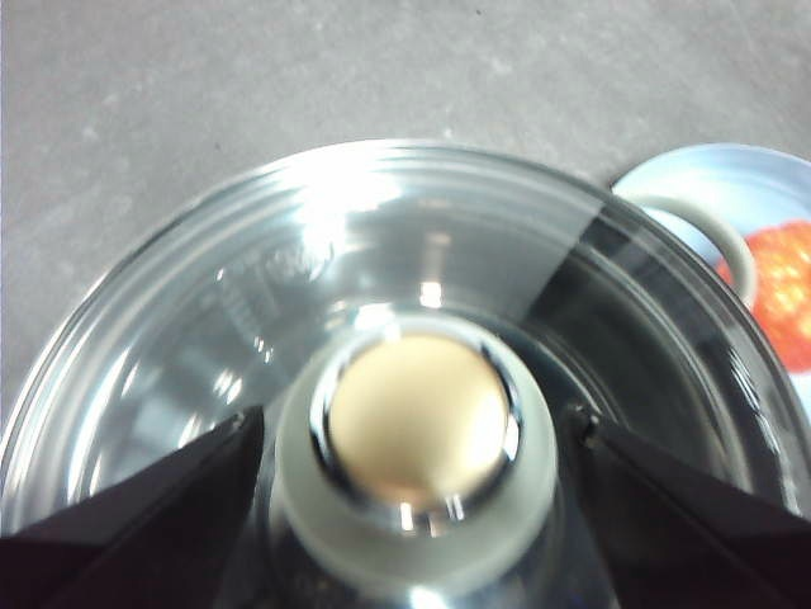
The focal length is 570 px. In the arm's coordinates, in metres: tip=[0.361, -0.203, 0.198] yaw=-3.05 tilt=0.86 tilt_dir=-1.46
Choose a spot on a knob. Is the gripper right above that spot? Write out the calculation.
Knob: pixel (418, 439)
Where the gripper would land: (414, 421)
Gap right in the image ≈ 0.000 m
Gap up in the image ≈ -0.006 m
Image right, in the arm's axes = (cos(yaw), sin(yaw)) = (cos(-3.05), sin(-3.05)) = (-0.996, -0.091)
Image up, in the arm's axes = (-sin(yaw), cos(yaw)) = (0.091, -0.996)
Move = gap right * image right + gap up * image up = 0.000 * (-0.996, -0.091) + (-0.006) * (0.091, -0.996) = (-0.001, 0.006) m
New position = tip + move = (0.361, -0.203) + (-0.001, 0.006) = (0.360, -0.197) m
Distance to move = sqrt((-0.001)^2 + 0.006^2) = 0.006 m
Lined up (within 0.02 m)? 0.006 < 0.02, so yes
